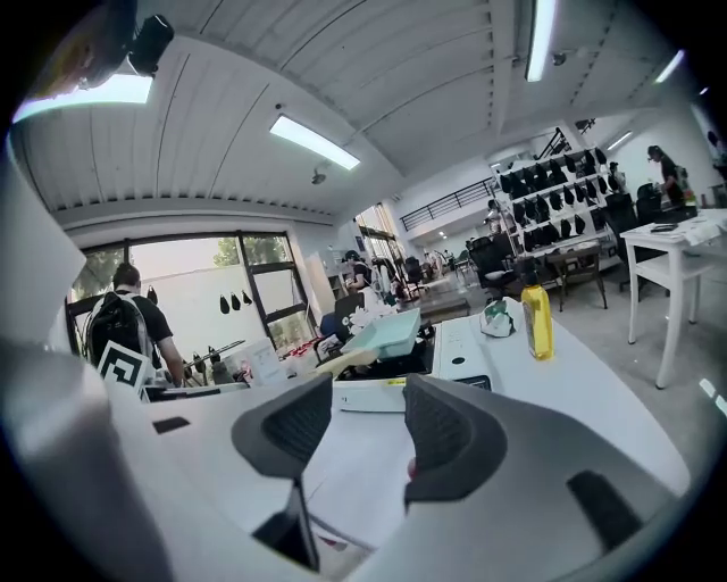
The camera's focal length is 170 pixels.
Euclidean distance the pan near <389, 331> to the surface at <451, 357>: 23 cm.
the pan near <389, 331> observed depth: 50 cm.
the surface at <342, 230> compared to the surface at <362, 209>, nearer: The surface at <362, 209>.
measured depth of the surface at <298, 235>: 313 cm.
farther object (the surface at <220, 271> | the surface at <460, 177>): The surface at <460, 177>.
